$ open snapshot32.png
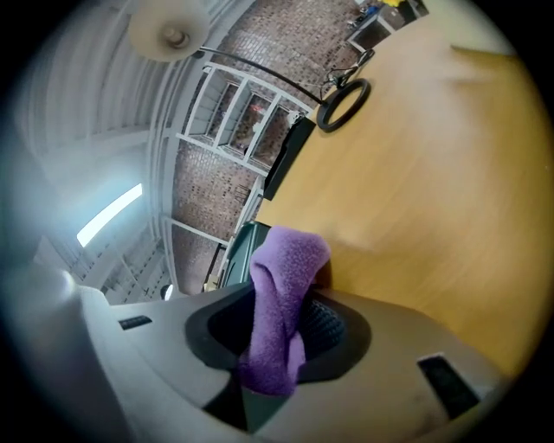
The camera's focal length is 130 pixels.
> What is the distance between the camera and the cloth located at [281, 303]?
0.074 meters
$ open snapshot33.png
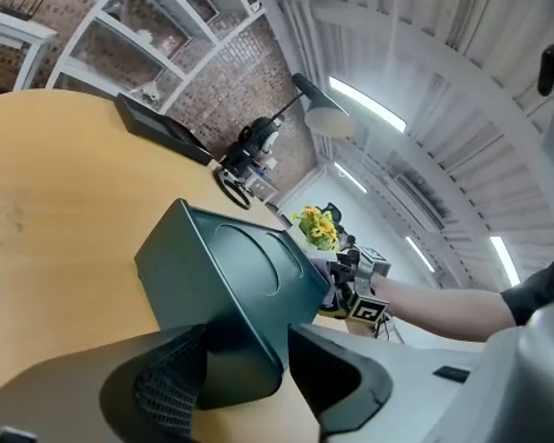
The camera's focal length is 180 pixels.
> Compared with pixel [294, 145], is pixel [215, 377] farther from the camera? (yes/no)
No
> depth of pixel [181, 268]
0.104 meters
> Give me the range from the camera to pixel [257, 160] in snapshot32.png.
2.154 meters
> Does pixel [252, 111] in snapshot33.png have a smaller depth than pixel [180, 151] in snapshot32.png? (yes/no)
No
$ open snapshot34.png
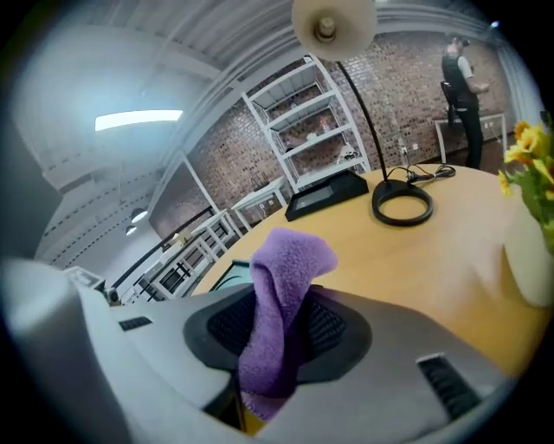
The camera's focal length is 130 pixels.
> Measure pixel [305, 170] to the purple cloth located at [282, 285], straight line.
2.333 meters
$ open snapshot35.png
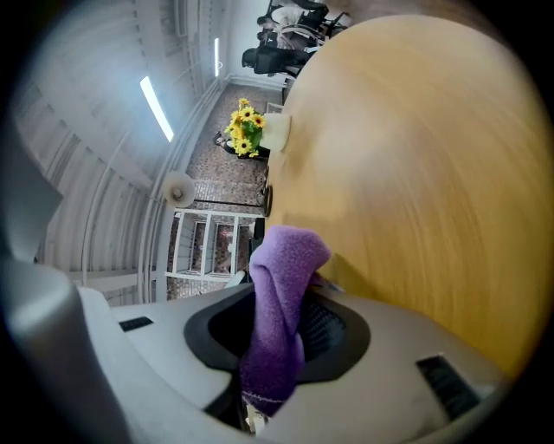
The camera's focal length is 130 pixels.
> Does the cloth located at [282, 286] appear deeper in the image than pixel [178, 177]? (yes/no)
No
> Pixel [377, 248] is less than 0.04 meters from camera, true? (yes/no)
No
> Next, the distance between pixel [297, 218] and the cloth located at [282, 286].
0.176 meters
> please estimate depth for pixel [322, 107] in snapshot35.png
0.167 meters
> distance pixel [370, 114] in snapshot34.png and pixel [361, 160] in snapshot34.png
0.984 meters
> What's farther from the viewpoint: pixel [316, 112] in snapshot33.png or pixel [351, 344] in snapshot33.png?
Pixel [316, 112] in snapshot33.png
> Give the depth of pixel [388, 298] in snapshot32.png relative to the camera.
0.061 meters
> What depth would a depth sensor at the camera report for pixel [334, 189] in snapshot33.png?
5.443 meters
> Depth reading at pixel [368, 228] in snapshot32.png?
0.098 meters
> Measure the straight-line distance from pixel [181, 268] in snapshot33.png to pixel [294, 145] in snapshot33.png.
4.722 meters
